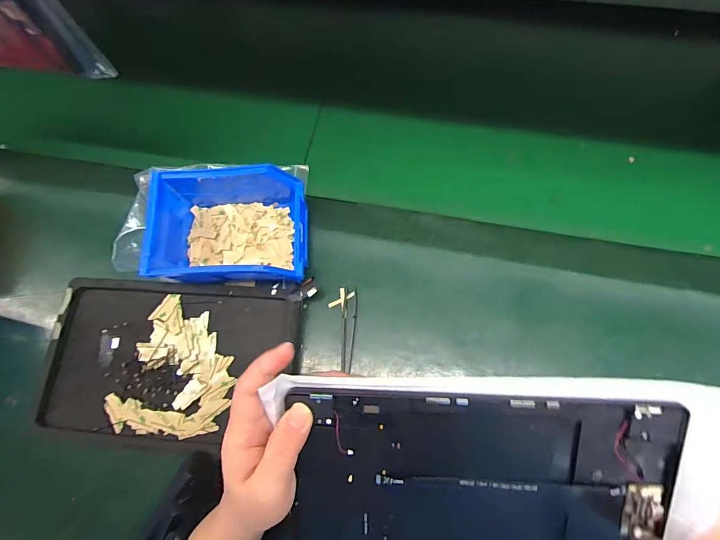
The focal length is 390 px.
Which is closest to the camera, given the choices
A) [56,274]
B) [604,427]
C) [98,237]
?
[604,427]

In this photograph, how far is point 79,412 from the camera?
39.1cm

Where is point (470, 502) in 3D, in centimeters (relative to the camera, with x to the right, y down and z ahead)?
(7.4, 15.4, 25.8)

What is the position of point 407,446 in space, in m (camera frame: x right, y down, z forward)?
(0.030, 0.113, 0.250)

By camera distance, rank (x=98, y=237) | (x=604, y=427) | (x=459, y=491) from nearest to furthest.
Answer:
(x=604, y=427), (x=459, y=491), (x=98, y=237)

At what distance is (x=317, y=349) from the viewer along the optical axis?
0.393m

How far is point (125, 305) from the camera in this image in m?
0.417

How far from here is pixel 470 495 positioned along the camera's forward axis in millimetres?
257

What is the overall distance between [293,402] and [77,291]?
0.328 meters

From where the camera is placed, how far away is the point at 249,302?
403mm

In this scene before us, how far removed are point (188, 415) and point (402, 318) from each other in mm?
227

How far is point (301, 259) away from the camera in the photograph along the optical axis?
1.267 ft

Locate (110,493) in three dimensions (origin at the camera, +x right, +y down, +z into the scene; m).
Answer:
(-0.234, 0.209, 0.364)

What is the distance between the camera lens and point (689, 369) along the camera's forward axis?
358 mm

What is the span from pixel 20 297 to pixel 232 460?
1.376 ft

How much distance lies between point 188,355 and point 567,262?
39.4 centimetres

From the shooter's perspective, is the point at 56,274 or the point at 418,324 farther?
the point at 56,274

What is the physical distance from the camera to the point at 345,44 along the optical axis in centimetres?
96.9

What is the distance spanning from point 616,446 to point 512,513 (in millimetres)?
80

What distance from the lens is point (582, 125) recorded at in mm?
1016

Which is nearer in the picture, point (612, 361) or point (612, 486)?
point (612, 486)

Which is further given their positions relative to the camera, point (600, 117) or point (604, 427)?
point (600, 117)

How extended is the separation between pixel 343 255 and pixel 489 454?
235mm
